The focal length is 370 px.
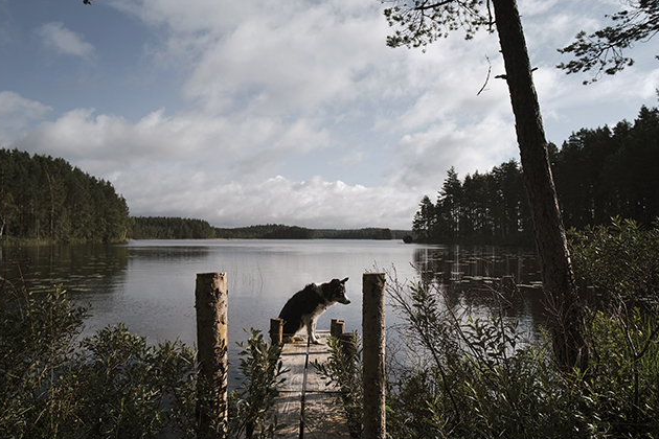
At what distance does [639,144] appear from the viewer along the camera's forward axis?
103 feet

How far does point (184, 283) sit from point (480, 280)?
16183 millimetres

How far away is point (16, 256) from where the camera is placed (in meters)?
4.33

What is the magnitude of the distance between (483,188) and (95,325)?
68.2 metres

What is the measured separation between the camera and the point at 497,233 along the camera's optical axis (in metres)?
68.0

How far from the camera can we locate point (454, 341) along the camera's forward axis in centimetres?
371

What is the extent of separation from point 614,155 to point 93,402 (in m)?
44.6

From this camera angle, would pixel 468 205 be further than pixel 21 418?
Yes

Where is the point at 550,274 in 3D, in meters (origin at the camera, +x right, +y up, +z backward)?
(2.63, -0.66, -4.38)

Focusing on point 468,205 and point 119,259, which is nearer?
point 119,259

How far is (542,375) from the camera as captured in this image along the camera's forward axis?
2966 millimetres

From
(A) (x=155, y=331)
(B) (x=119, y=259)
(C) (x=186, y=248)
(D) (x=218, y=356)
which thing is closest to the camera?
(D) (x=218, y=356)

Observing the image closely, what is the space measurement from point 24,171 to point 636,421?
74.2 meters

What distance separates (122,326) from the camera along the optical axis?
14.7 ft

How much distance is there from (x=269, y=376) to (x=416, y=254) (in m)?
43.5

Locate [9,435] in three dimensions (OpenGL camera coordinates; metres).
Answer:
(-2.25, -1.52, -2.52)

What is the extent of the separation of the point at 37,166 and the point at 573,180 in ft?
273

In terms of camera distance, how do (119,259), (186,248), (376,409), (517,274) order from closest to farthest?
(376,409) < (517,274) < (119,259) < (186,248)

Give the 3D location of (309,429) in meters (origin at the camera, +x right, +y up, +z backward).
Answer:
(-0.23, -2.36, -4.08)

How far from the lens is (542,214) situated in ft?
14.7

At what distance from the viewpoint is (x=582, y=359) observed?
4.01 meters

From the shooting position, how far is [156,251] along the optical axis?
54.3m

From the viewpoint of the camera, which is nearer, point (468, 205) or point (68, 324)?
point (68, 324)
